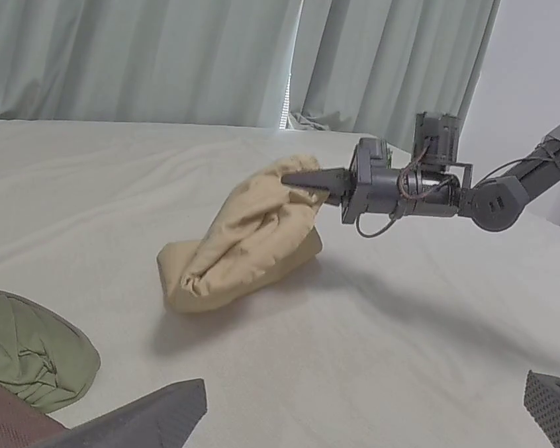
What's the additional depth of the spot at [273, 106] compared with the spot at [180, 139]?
1.2 ft.
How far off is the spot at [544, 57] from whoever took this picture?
5.0 ft.
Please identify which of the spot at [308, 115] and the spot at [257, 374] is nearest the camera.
The spot at [257, 374].
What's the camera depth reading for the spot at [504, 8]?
5.3 ft.
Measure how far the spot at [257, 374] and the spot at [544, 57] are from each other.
7.5 ft.
